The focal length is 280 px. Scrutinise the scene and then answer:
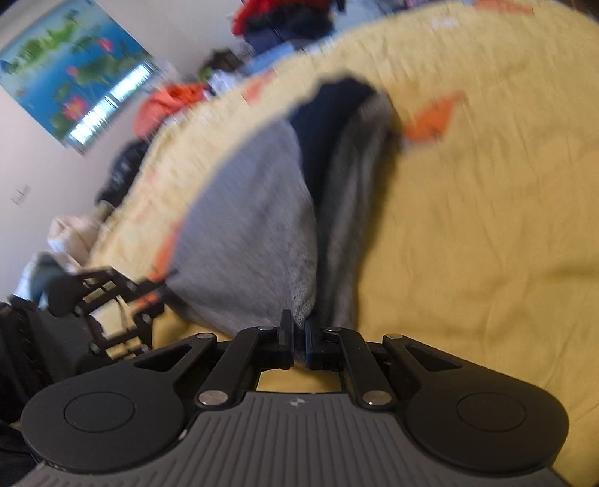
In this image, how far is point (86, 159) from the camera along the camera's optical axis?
5.657 ft

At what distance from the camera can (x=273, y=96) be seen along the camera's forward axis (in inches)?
19.07

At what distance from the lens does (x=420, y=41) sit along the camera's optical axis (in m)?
0.302

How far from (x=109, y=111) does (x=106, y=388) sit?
265.4 centimetres

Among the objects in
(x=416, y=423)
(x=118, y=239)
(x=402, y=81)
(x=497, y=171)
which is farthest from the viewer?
(x=118, y=239)

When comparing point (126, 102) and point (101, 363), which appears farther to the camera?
point (126, 102)

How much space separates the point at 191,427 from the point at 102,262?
761mm

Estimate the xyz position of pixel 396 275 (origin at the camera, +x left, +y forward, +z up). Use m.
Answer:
(-0.059, 0.158, -0.014)

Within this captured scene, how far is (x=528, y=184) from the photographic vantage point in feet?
0.417

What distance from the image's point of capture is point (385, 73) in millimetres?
302

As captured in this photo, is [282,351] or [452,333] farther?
[452,333]

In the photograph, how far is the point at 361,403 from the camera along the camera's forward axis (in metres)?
0.055

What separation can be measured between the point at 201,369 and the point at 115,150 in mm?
2532

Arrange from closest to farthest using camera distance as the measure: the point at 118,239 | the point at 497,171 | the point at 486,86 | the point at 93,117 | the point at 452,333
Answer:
the point at 452,333
the point at 497,171
the point at 486,86
the point at 118,239
the point at 93,117

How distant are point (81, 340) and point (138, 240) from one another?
0.339 meters

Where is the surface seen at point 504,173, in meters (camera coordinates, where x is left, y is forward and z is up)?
(-0.138, 0.142, 0.051)

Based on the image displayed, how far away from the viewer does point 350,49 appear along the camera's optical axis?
41.1 centimetres

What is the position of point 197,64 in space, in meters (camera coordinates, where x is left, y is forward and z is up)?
(1.048, 2.350, 1.979)

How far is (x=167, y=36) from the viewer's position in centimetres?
201.4

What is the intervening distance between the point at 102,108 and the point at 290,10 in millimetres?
1736

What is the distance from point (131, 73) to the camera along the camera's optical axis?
186.0cm
